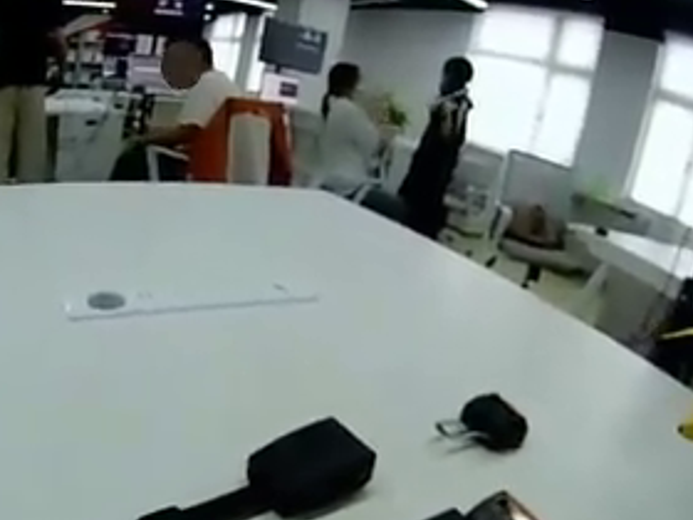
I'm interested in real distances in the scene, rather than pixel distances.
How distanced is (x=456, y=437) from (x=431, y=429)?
0.02 meters

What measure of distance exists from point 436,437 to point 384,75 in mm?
6437

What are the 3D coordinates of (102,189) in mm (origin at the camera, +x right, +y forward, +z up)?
(-493, 993, 158)

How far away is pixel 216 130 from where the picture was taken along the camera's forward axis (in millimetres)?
2503

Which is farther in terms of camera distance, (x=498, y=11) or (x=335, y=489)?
(x=498, y=11)

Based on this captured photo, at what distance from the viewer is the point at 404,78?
20.142ft

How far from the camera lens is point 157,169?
271.0 centimetres

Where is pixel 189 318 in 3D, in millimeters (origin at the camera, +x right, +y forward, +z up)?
(-160, 520, -58)

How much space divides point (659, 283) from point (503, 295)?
128.1cm

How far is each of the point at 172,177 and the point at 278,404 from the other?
2532 mm

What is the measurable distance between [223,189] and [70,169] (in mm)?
2249

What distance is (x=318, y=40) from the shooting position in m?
4.21

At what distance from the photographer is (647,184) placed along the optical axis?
3995 millimetres

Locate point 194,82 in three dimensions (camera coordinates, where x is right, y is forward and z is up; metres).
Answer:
(-0.799, 2.685, 0.989)

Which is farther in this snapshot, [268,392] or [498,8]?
[498,8]

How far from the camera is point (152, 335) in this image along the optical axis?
18.36 inches

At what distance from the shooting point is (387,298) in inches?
27.86

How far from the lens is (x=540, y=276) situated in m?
3.15

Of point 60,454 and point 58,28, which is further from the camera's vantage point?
point 58,28

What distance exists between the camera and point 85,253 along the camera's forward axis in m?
0.63

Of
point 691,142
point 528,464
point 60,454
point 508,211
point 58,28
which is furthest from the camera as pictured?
point 691,142

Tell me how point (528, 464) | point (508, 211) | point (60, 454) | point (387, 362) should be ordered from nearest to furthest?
point (60, 454) < point (528, 464) < point (387, 362) < point (508, 211)

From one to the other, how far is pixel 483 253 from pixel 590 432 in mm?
2754
